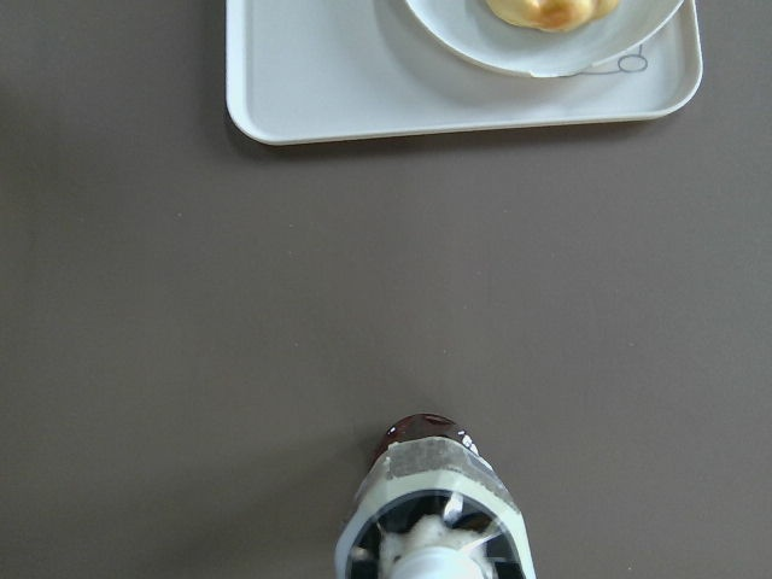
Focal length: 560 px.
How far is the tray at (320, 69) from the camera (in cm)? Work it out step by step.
Actual span ≈ 30.6 cm
Edges: (227, 72), (701, 72)
Span in pixels = 701 - 227 = 474 px
Distance = focal length × actual span / span in pixels = 560 × 30.6 / 474 = 36.2 cm
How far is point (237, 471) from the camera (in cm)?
34.8
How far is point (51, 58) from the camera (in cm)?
39.0
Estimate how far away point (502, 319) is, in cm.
34.7
